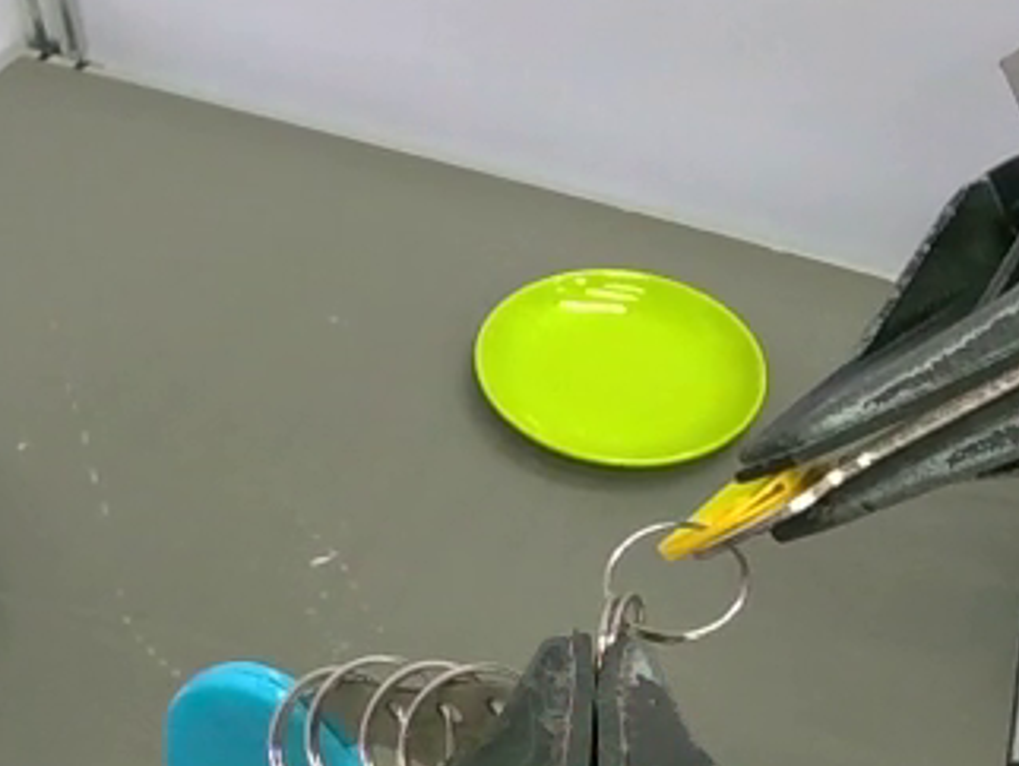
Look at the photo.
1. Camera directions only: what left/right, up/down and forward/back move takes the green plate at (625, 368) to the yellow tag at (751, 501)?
Right by 3 millimeters, then down by 74 millimeters, then back by 486 millimeters
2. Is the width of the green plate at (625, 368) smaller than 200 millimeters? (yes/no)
Yes
